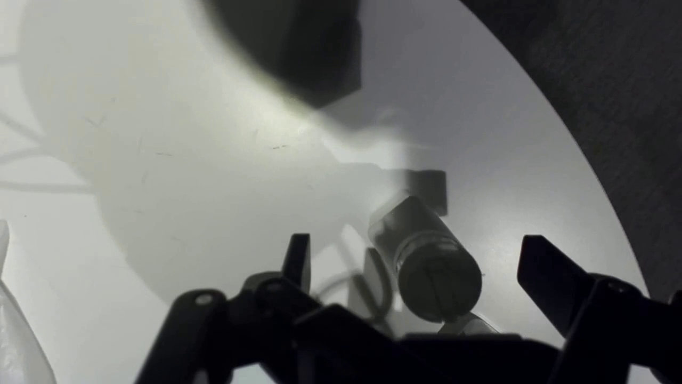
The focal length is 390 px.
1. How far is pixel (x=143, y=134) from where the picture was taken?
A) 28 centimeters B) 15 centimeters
A) 28 centimeters
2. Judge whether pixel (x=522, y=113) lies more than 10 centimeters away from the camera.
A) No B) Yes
B) Yes
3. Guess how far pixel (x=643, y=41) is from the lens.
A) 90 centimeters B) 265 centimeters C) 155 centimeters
A) 90 centimeters
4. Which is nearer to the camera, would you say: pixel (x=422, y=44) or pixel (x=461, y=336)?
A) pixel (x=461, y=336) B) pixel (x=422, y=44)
A) pixel (x=461, y=336)
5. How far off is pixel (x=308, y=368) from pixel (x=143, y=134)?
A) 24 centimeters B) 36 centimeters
A) 24 centimeters
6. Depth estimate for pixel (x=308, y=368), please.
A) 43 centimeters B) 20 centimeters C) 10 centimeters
C) 10 centimeters
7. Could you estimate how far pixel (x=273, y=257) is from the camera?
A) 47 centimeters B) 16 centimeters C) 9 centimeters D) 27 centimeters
D) 27 centimeters
